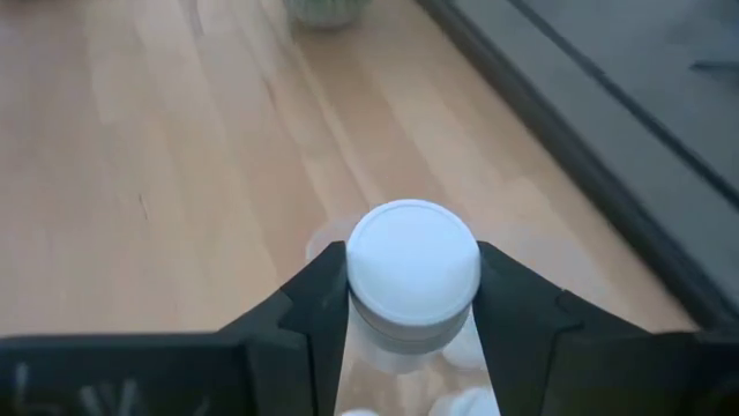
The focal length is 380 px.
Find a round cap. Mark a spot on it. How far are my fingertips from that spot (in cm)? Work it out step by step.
Where the fingertips would meet: pixel (404, 272), depth ≈ 10.9 cm
Round cap: pixel (411, 246), depth ≈ 9.8 cm
Ahead = object depth − fingertip depth = 9.8 − 10.9 = -1.1 cm
Right of the fingertips ≈ 0.1 cm
Down from the fingertips ≈ -0.9 cm
Total distance = √(ahead² + right² + down²) = √((-1.1)² + 0.1² + (-0.9)²) = 1.4 cm
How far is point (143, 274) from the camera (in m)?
0.25
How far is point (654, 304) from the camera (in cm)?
25.5
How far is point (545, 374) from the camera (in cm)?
6.6
